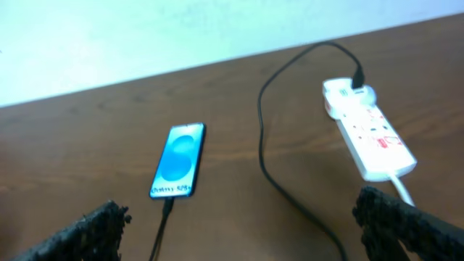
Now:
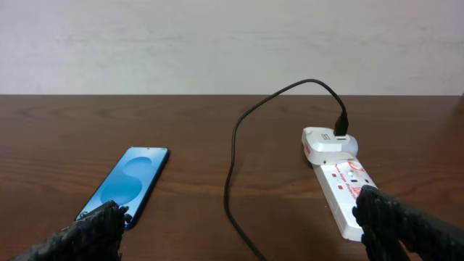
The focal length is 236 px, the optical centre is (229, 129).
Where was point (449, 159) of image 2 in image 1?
out of view
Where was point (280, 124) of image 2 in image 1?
[301, 79]
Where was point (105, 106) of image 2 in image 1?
[138, 91]
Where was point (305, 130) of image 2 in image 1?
[325, 85]
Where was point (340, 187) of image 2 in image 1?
[360, 137]
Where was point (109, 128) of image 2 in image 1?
[149, 112]
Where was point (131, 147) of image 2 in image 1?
[172, 127]
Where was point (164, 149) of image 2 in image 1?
[201, 125]
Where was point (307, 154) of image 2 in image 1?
[328, 110]
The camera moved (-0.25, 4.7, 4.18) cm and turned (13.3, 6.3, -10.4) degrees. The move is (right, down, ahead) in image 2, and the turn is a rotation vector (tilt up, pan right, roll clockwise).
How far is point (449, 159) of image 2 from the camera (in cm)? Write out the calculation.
In image 1: out of view, so can't triangulate
Depth by eye ≈ 37.6 cm
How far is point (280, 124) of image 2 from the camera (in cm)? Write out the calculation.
In image 1: (301, 79)
Lens distortion: small
Without the rotation = (301, 79) rotated by (-13.3, -6.3, 10.4) degrees = (275, 146)
Disparity in y = 146 − 124 = 22 px
Pixels from centre = 146 − 129 = 17 px
Depth = (focal length × move down − pixels from centre × move ahead) / disparity = (236 × 4.7 − 17 × 4.18) / 22 = (1109.2 − 71.06) / 22 = 1038.14 / 22 = 47.2 cm
